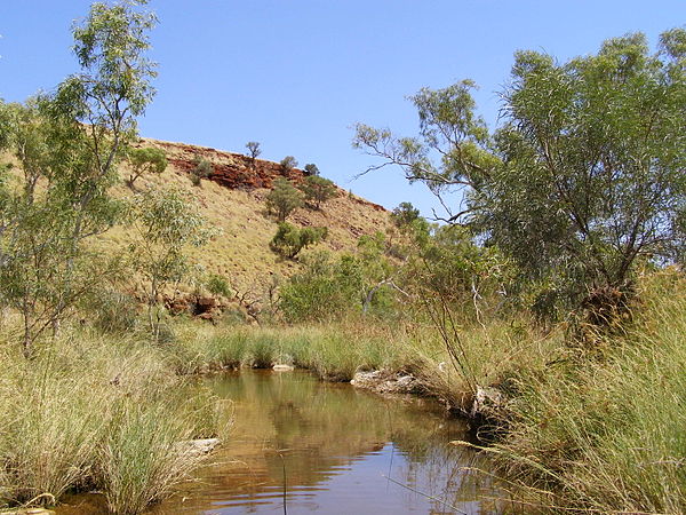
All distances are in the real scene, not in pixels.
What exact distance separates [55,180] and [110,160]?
1728mm

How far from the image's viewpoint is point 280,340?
22.3 m

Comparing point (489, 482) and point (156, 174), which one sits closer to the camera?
point (489, 482)

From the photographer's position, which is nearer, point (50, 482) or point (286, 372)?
point (50, 482)

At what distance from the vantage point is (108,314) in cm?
1279

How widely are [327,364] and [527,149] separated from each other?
970cm

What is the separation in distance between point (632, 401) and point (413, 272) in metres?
7.61

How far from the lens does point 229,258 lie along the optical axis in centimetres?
5094

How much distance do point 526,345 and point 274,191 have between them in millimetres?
59575

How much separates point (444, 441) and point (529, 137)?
512 centimetres

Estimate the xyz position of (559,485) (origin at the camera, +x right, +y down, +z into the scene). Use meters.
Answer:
(2.05, 2.16, 5.71)

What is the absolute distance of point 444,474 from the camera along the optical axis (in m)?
7.02

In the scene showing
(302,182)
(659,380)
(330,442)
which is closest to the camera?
(659,380)

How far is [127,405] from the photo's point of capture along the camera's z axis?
6.19m

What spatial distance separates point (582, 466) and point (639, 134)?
635cm

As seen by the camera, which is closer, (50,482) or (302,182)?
(50,482)

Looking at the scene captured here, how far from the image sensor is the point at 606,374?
18.8 ft

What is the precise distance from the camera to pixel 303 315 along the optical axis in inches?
1139

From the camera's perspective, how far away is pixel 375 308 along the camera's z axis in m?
28.6

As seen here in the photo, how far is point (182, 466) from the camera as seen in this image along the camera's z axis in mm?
6117

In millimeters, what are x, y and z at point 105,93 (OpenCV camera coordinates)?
(-4829, -3340, 12297)

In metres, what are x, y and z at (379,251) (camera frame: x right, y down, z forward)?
(2.17, -0.38, 36.38)

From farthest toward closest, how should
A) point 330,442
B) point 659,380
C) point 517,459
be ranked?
point 330,442 > point 517,459 > point 659,380
